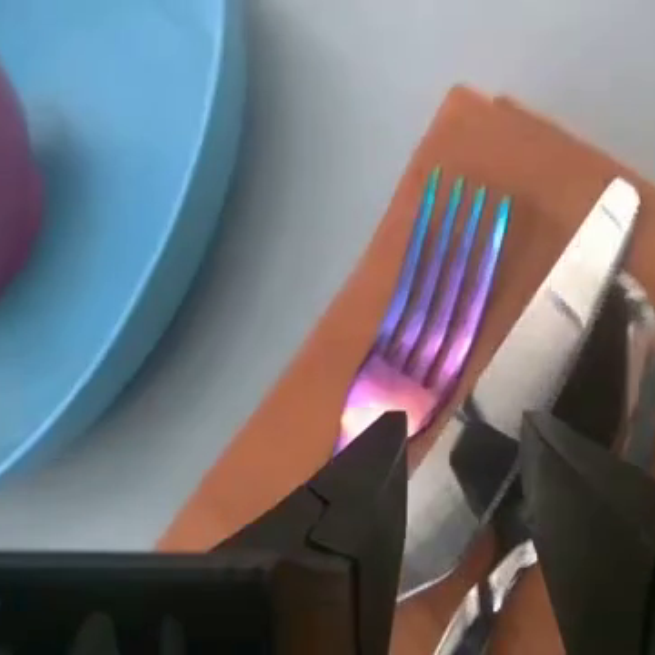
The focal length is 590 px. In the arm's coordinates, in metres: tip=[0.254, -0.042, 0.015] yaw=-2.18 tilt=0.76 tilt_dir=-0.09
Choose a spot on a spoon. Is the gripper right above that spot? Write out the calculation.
Spoon: pixel (637, 355)
Where the gripper would land: (485, 440)
Offset right in the picture ≈ 0.031 m
Offset up in the picture ≈ 0.015 m
Picture right, in the arm's axes = (cos(yaw), sin(yaw)) = (cos(-2.18), sin(-2.18)) = (-0.572, -0.820)
Picture up, in the arm's axes = (-sin(yaw), cos(yaw)) = (0.820, -0.572)
Move = offset right × picture right + offset up × picture up = 0.031 × (-0.572, -0.820) + 0.015 × (0.820, -0.572) = (-0.005, -0.034) m
Target = tip + move = (0.254, -0.042) + (-0.005, -0.034) = (0.249, -0.076) m
Length of the move = √((-0.005)² + (-0.034)²) = 0.034 m
Lined up (within 0.02 m)? 0.034 ≥ 0.02, so no
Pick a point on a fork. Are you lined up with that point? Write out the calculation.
Fork: pixel (424, 312)
Where the gripper would land: (485, 440)
Offset right in the picture ≈ -0.015 m
Offset up in the picture ≈ 0.031 m
Picture right, in the arm's axes = (cos(yaw), sin(yaw)) = (cos(-2.18), sin(-2.18)) = (-0.572, -0.820)
Picture up, in the arm's axes = (-sin(yaw), cos(yaw)) = (0.820, -0.572)
Move = offset right × picture right + offset up × picture up = -0.015 × (-0.572, -0.820) + 0.031 × (0.820, -0.572) = (0.034, -0.005) m
Target = tip + move = (0.254, -0.042) + (0.034, -0.005) = (0.288, -0.047) m
Length of the move = √(0.034² + (-0.005)²) = 0.034 m
Lined up (within 0.02 m)? 0.034 ≥ 0.02, so no
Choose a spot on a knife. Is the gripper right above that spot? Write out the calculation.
Knife: pixel (563, 299)
Where the gripper would land: (485, 440)
Offset right in the picture ≈ 0.018 m
Offset up in the picture ≈ 0.027 m
Picture right, in the arm's axes = (cos(yaw), sin(yaw)) = (cos(-2.18), sin(-2.18)) = (-0.572, -0.820)
Picture up, in the arm's axes = (-sin(yaw), cos(yaw)) = (0.820, -0.572)
Move = offset right × picture right + offset up × picture up = 0.018 × (-0.572, -0.820) + 0.027 × (0.820, -0.572) = (0.012, -0.030) m
Target = tip + move = (0.254, -0.042) + (0.012, -0.030) = (0.266, -0.072) m
Length of the move = √(0.012² + (-0.030)²) = 0.032 m
Lined up (within 0.02 m)? 0.032 ≥ 0.02, so no
